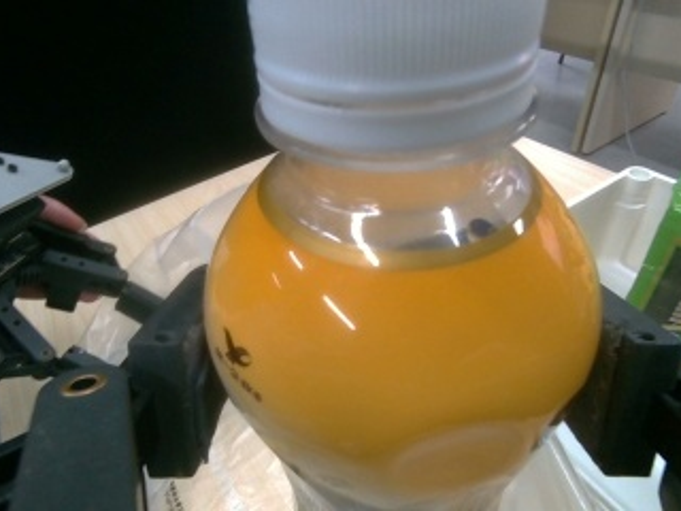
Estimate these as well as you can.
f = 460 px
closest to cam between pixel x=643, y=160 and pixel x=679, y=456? pixel x=679, y=456
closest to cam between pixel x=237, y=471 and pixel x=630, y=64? pixel x=237, y=471
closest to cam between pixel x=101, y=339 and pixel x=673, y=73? pixel x=101, y=339
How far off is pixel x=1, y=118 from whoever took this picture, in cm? 95.2
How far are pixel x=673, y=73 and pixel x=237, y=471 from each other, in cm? 170.5
